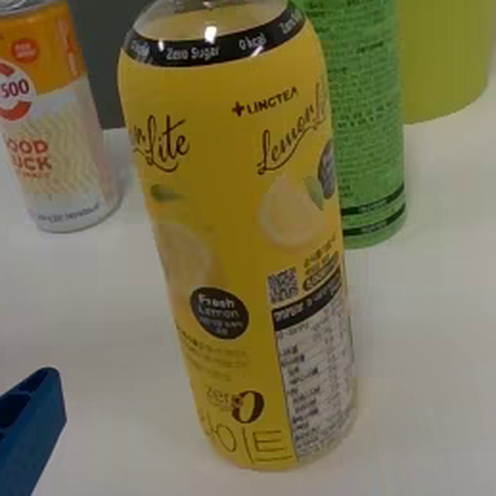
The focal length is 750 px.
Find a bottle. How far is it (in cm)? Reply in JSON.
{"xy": [226, 106], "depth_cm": 20.6}
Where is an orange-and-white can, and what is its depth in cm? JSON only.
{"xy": [27, 54], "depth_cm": 38.3}
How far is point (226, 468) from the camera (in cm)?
28.5
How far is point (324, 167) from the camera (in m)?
0.238
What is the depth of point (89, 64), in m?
0.525
